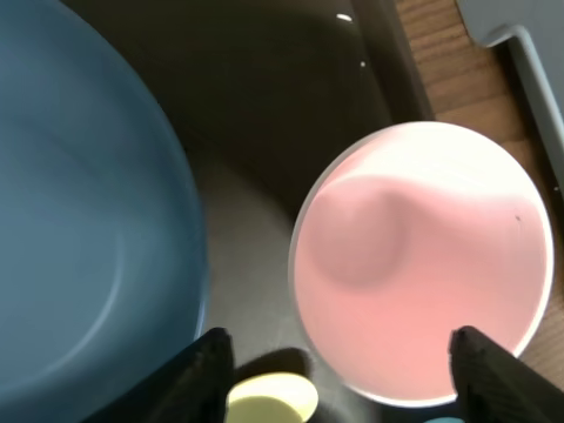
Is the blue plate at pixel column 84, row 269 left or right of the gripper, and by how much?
left 107mm
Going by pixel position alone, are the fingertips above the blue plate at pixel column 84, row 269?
no
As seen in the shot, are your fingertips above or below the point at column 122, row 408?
above
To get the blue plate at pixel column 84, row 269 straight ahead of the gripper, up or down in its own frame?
down
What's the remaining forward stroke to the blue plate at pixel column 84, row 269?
~63mm
